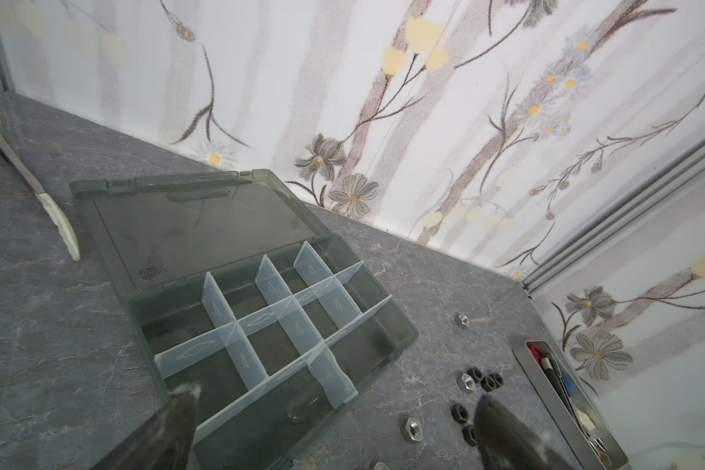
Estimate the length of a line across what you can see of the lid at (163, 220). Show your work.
Actual size ~ 29.9 cm
Endpoints: (96, 242), (282, 182)
Apparent size = sqrt((282 - 96)**2 + (242 - 182)**2) = 195 px
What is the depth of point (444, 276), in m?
0.617
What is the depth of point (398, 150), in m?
0.554
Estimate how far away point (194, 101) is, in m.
0.472
